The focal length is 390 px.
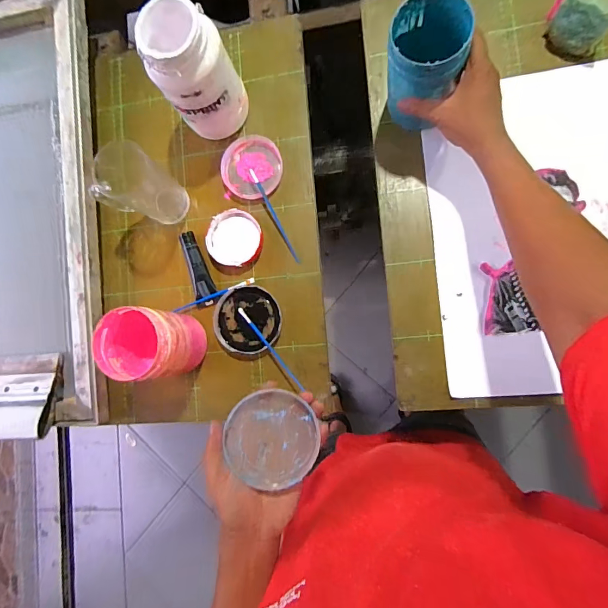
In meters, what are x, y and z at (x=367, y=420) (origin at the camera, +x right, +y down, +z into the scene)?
(0.228, 0.423, 1.384)

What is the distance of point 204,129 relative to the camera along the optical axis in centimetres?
57.5

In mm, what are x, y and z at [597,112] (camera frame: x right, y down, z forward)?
(390, -254, 526)

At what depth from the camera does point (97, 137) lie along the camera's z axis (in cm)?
61.7

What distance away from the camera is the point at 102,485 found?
1542 mm

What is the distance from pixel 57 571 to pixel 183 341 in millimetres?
1681

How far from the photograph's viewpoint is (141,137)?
2.010 feet

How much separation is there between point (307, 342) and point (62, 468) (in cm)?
153.7

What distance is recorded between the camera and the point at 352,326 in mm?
1398

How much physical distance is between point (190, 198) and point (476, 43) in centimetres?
41.6

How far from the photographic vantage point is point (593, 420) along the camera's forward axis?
26.8 cm

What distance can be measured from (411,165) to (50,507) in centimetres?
182.1

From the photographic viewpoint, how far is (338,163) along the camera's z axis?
1.095 m

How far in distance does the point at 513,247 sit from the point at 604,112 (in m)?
0.279

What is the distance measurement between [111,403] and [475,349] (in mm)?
525

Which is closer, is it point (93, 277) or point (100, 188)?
point (100, 188)

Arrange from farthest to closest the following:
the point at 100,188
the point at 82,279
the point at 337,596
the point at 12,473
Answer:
1. the point at 12,473
2. the point at 82,279
3. the point at 100,188
4. the point at 337,596

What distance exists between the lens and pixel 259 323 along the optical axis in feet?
1.822

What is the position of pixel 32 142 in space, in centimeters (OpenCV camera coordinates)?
(-43.2, -25.7, 61.8)

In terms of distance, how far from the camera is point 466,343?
506 millimetres

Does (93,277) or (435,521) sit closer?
(435,521)

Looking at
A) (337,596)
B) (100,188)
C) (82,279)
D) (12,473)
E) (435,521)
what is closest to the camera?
(337,596)

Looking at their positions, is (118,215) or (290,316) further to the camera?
(118,215)
